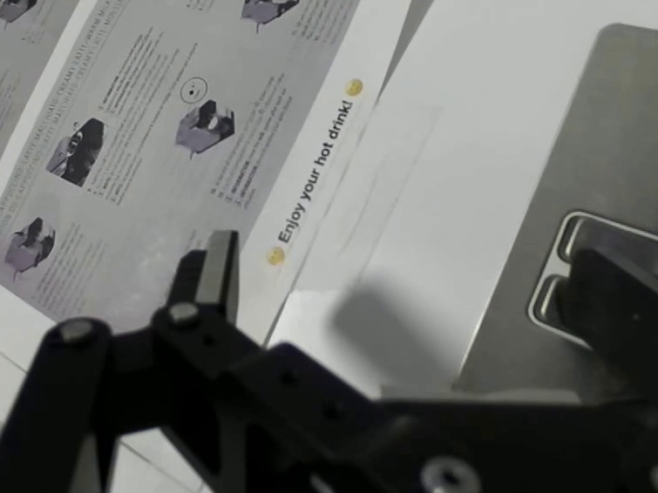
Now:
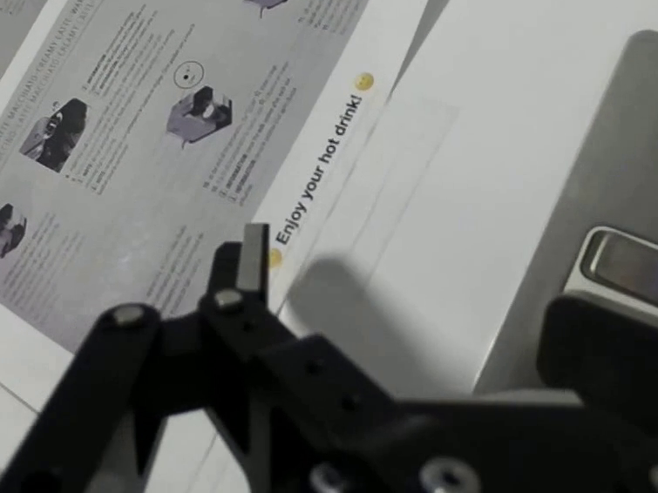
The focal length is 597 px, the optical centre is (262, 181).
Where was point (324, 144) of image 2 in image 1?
[319, 147]
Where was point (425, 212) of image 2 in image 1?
[413, 207]
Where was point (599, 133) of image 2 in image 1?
[572, 124]
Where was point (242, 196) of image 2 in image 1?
[246, 200]
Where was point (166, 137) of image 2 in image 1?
[175, 149]
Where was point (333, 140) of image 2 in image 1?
[327, 144]
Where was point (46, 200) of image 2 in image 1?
[71, 213]
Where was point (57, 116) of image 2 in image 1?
[78, 135]
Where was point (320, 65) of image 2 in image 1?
[313, 74]
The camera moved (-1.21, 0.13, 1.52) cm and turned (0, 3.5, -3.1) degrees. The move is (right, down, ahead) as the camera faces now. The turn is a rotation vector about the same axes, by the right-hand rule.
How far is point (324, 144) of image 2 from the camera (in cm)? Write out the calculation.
Match in image 1: (319, 147)
Lens distortion: small
With the camera's turn undone = (319, 147) rotated by (0, -3.5, 3.1) degrees = (284, 149)
Disparity in x = 284 - 324 = -40 px
Pixels from centre = 284 - 262 = 22 px
Depth = (focal length * move right - pixels from centre * move ahead) / disparity = (597 * (-1.21) - 22 * 1.52) / (-40) = (-722.37 - 33.44) / (-40) = -755.81 / (-40) = 18.9 cm
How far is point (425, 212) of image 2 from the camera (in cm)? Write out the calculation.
Match in image 1: (413, 207)
Lens distortion: small
With the camera's turn undone = (413, 207) rotated by (0, -3.5, 3.1) degrees = (373, 214)
Disparity in x = 373 - 425 = -52 px
Pixels from centre = 373 - 262 = 111 px
Depth = (focal length * move right - pixels from centre * move ahead) / disparity = (597 * (-1.21) - 111 * 1.52) / (-52) = (-722.37 - 168.72) / (-52) = -891.09 / (-52) = 17.1 cm
